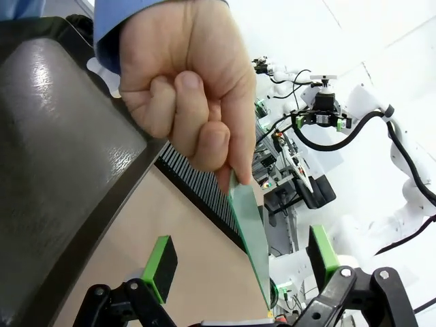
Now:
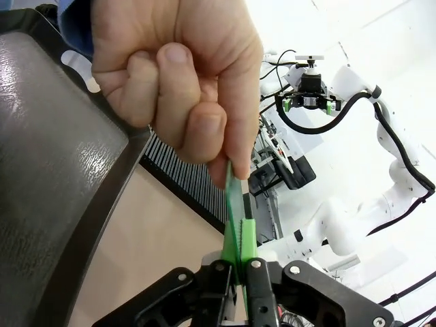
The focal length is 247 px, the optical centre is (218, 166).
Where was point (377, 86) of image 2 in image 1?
[390, 106]
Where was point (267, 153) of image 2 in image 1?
[288, 172]
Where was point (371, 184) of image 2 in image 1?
[390, 206]
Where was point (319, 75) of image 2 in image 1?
[332, 94]
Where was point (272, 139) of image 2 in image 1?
[293, 157]
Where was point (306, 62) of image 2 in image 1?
[321, 81]
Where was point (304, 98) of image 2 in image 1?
[317, 116]
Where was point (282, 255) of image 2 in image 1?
[293, 269]
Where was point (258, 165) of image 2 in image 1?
[278, 183]
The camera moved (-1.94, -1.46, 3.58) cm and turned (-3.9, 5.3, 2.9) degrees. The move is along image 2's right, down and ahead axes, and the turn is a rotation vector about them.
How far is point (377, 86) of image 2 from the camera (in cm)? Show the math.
In image 1: (390, 106)
Lens distortion: too large to triangulate
Depth ≈ 61.2 cm
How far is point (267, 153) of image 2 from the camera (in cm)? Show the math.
In image 1: (288, 172)
Lens distortion: small
Without the rotation = (288, 172) rotated by (3.9, -5.3, -2.9) degrees = (264, 152)
Parallax in x = 264 − 267 = -3 px, too small to triangulate
Depth ≈ 268.2 cm
